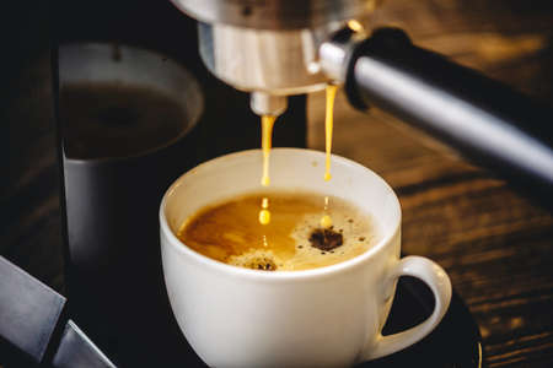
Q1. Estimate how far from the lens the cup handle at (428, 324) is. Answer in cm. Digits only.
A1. 31.3

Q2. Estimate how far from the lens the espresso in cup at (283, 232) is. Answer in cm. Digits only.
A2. 34.4

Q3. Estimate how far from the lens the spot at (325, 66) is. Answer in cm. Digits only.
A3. 26.0

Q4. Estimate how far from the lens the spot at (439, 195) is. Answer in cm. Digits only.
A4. 44.4

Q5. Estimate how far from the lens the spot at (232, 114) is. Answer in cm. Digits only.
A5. 36.3

